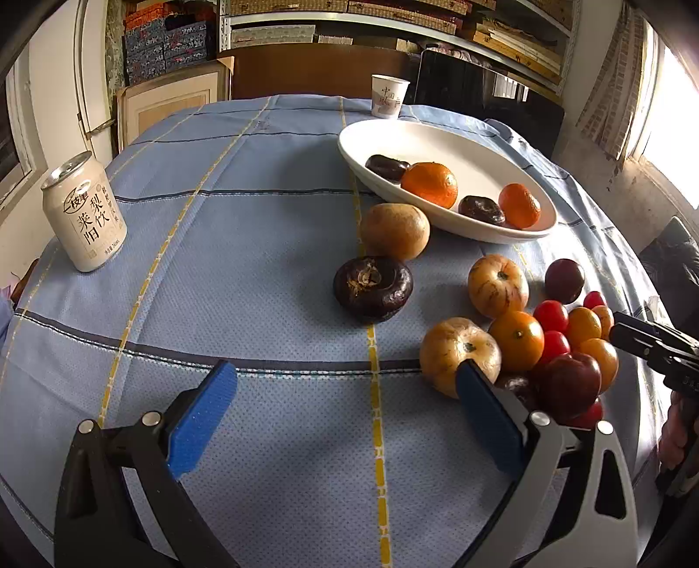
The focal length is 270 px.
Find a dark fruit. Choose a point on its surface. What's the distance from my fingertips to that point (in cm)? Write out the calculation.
Where the fingertips would meet: at (345, 358), depth ≈ 13.1 cm
Dark fruit: at (373, 288), depth ≈ 15.1 cm
Ahead = object depth − fingertip depth = 15.1 − 13.1 = 2.0 cm
Right of the fingertips ≈ 1.6 cm
Down from the fingertips ≈ -3.5 cm
Straight-line distance = √(ahead² + right² + down²) = √(2.0² + 1.6² + (-3.5)²) = 4.3 cm
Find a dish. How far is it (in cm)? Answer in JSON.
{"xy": [441, 144], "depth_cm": 33.2}
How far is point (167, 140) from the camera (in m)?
0.314
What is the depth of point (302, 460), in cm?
10.5
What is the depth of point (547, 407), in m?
0.104
